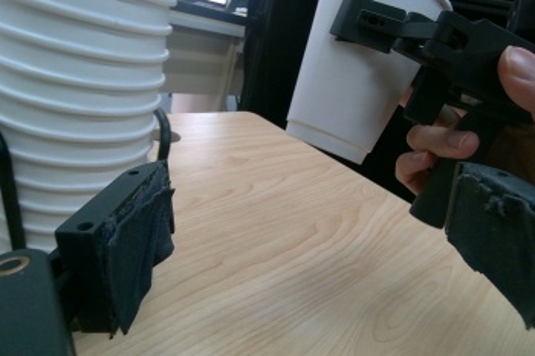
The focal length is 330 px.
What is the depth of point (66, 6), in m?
0.134
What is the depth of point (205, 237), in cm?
31.6
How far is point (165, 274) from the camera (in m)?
0.263
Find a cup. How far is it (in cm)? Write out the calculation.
Pixel: (353, 80)
Edge pixels: (311, 34), (408, 85)
Span in pixels = √((408 - 311)² + (85 - 34)²) = 110 px
Real span ≈ 6.9 cm
Depth = focal length · real span / span in pixels = 330 · 6.9 / 110 = 20.7 cm
